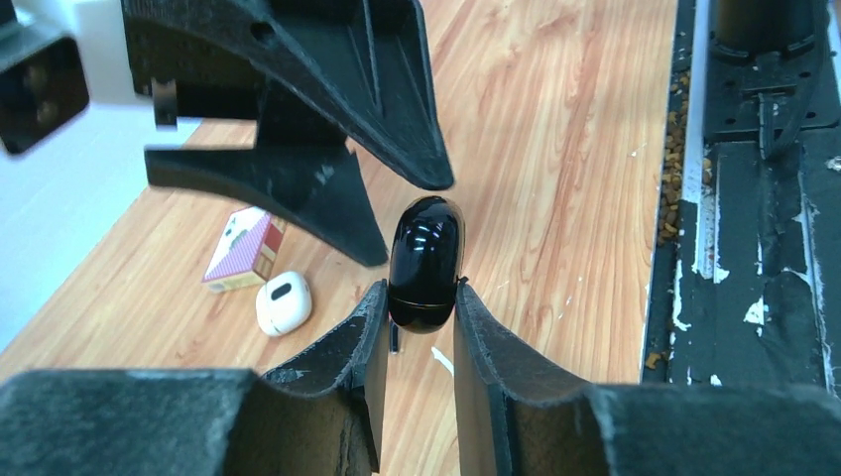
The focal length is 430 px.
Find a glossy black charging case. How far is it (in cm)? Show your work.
Position in the image: (426, 260)
Edges: (416, 332), (435, 196)
Apparent span = sqrt((435 - 416)^2 + (332 - 196)^2) = 137 px
Actual span: about 4.4 cm
Distance = focal length * actual span / apparent span = 430 * 4.4 / 137 = 13.8 cm
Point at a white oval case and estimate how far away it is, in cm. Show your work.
Position in the image: (283, 303)
Edges: (257, 316), (309, 291)
Apparent span = sqrt((309 - 257)^2 + (316 - 291)^2) = 58 px
Actual span: about 4.5 cm
Distance = focal length * actual span / apparent span = 430 * 4.5 / 58 = 33.4 cm
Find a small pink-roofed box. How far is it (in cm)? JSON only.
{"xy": [243, 250], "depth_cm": 40.5}
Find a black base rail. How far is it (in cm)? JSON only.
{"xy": [753, 198], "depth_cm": 25.5}
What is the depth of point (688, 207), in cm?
26.9
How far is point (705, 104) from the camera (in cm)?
30.5
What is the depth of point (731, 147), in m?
0.282
